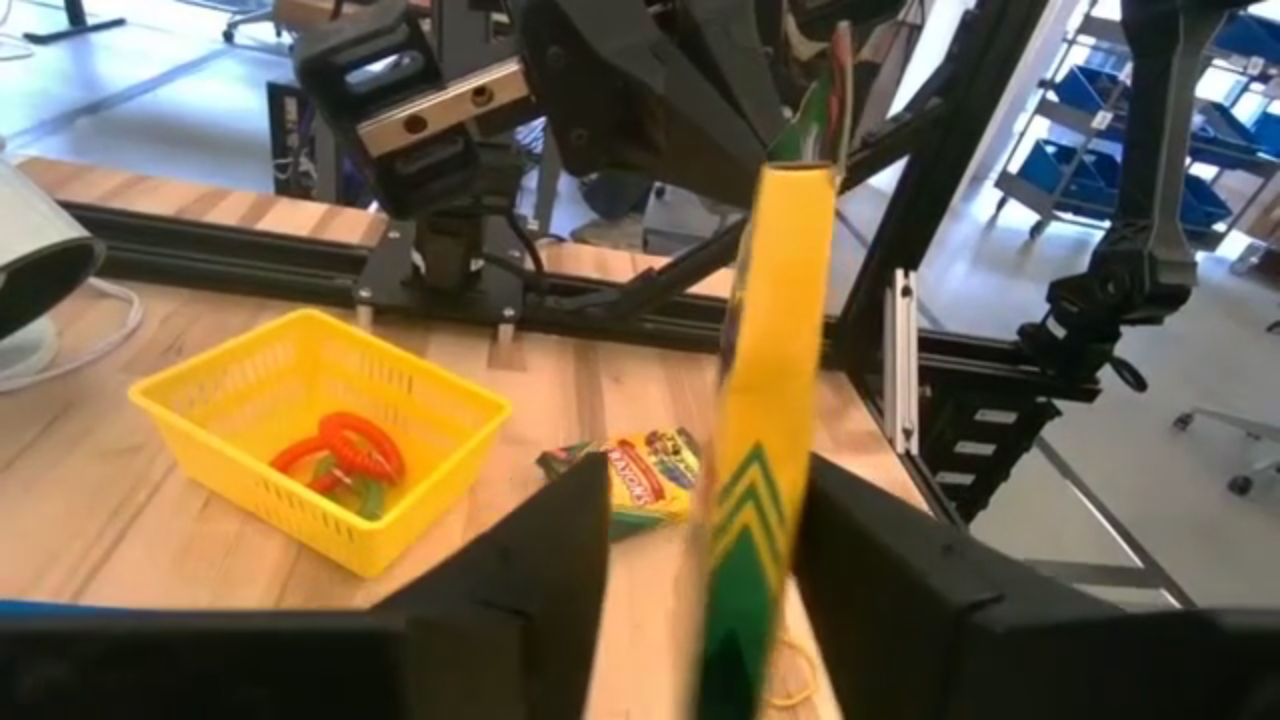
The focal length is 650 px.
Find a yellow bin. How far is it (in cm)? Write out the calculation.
Location: (237, 401)
Edges: (256, 515), (361, 331)
Span in the image = √((361 − 256)² + (515 − 331)²) = 212 px
True span ≈ 11.7 cm
Depth = focal length × true span / span in the image = 650 × 11.7 / 212 = 35.9 cm
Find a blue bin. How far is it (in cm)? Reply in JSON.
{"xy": [1247, 39], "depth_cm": 380.8}
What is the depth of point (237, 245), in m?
0.51
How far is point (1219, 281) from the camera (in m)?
4.33
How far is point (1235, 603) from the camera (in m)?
1.71
